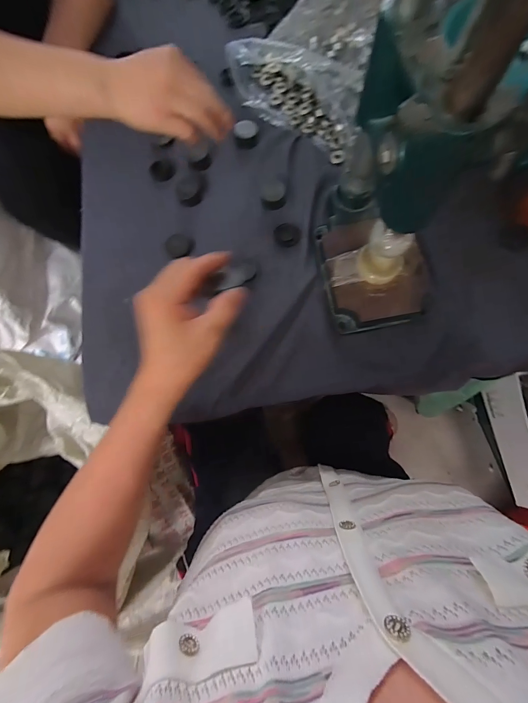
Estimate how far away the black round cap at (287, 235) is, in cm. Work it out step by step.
Opposite edges: (273, 234), (300, 234)
Actual span ≈ 3.5 cm
Span in pixels = 300 − 273 = 27 px
Focal length ≈ 320 px
Distance from the camera = focal length × actual span ÷ span in pixels = 320 × 3.5 ÷ 27 = 41.5 cm
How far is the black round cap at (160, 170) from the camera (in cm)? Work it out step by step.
Opposite edges: (149, 170), (175, 170)
Actual span ≈ 3.7 cm
Span in pixels = 175 − 149 = 26 px
Distance from the camera = focal length × actual span ÷ span in pixels = 320 × 3.7 ÷ 26 = 45.5 cm
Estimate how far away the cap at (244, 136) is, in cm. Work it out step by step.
Opposite edges: (246, 119), (246, 149)
Actual span ≈ 4.2 cm
Span in pixels = 149 − 119 = 30 px
Distance from the camera = focal length × actual span ÷ span in pixels = 320 × 4.2 ÷ 30 = 44.8 cm
